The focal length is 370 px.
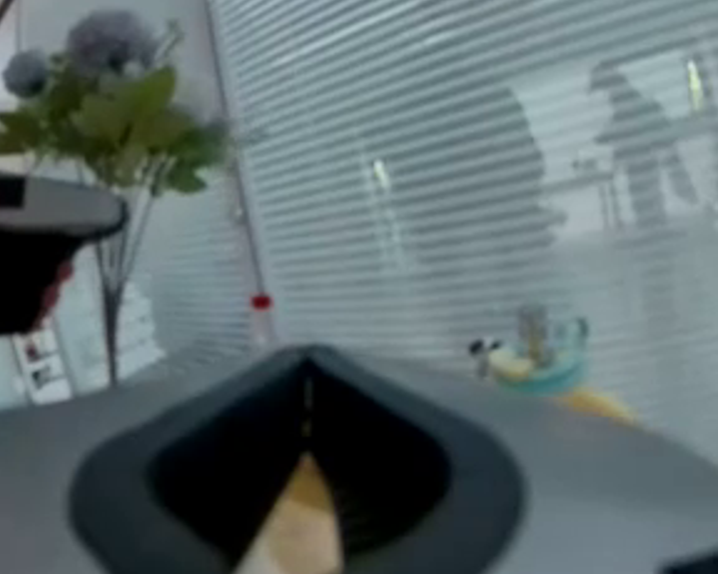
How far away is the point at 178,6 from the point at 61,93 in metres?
0.654

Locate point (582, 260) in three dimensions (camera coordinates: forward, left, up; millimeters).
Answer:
(467, -287, 20)

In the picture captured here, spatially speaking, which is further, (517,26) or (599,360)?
(599,360)

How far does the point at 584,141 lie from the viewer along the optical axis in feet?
1.377

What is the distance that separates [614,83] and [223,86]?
0.642m

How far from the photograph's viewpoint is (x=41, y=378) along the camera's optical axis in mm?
1947

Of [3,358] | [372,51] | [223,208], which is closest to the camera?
[372,51]

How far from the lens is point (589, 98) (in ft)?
1.310

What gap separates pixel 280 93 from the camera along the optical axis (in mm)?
565

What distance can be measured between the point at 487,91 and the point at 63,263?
1.639 ft

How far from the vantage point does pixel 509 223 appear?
49.0 cm

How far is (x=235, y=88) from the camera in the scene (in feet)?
1.963

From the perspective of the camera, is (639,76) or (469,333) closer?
(639,76)

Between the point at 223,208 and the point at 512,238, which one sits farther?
the point at 223,208

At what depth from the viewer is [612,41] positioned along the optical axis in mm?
363

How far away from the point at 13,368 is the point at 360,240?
2464 mm

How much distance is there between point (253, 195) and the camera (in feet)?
2.128

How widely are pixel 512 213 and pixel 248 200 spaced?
446 mm

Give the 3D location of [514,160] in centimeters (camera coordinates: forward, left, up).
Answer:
(46.2, -20.7, 15.3)

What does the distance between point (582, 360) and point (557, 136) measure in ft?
0.869

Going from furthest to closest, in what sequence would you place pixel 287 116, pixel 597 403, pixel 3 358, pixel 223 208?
1. pixel 3 358
2. pixel 223 208
3. pixel 287 116
4. pixel 597 403

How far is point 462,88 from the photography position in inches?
17.95

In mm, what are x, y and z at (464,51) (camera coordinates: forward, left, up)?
(437, -155, 306)
